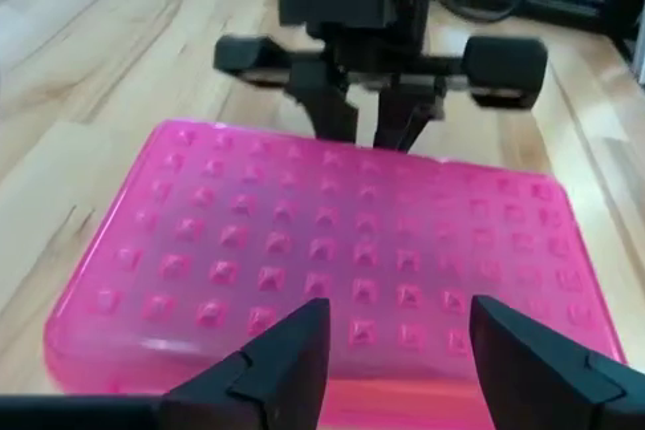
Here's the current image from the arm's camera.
Left or right of the claw is the bright pink studded lid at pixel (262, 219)? Tell me briefly.
Hmm, left.
By how much should the gripper move forward to bring its tips level with the bright pink studded lid? Tell me briefly.
About 6.6 cm along the axis.
